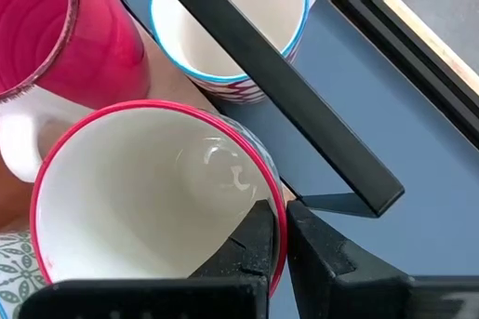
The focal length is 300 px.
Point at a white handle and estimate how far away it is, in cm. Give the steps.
Location: (19, 124)
Opposite edges: (20, 112), (20, 179)
Span in the image = 179 - 112 = 67 px
Actual span ≈ 3.1 cm
Depth = focal length · actual span / span in the image = 300 · 3.1 / 67 = 13.9 cm
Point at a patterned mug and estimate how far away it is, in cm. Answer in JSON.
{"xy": [157, 173], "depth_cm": 15.3}
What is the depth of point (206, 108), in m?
0.24
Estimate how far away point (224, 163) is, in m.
0.17
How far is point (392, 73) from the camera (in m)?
0.26
